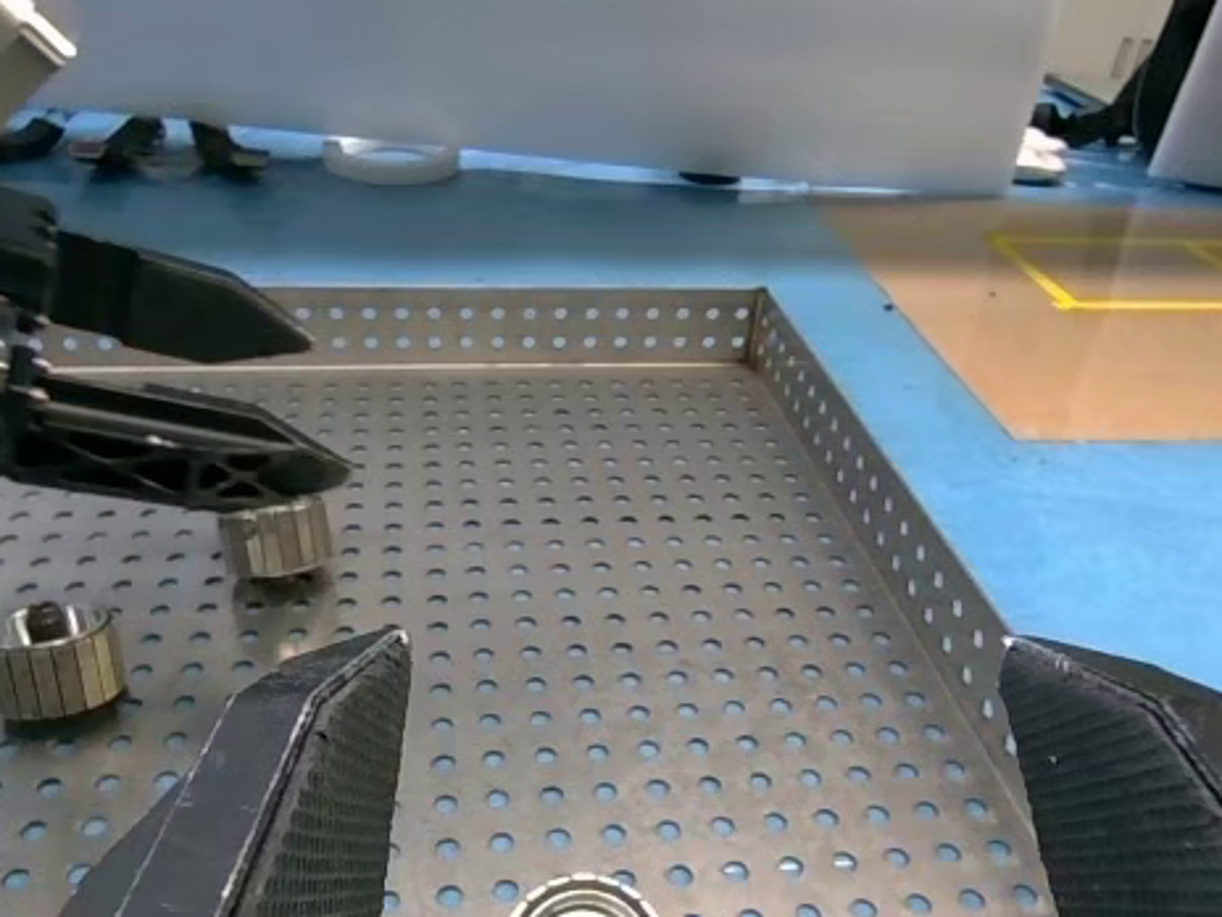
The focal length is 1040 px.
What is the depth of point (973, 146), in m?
0.745
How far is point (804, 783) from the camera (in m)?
0.291
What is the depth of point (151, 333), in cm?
32.7
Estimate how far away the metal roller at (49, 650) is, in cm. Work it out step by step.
Real size ≈ 3.2 cm
Edge pixels: (40, 605), (63, 719)
Size in pixels = √((63 − 40)² + (719 − 605)²) = 116 px
Distance = focal length × real size ÷ size in pixels = 1040 × 3.2 ÷ 116 = 28.7 cm
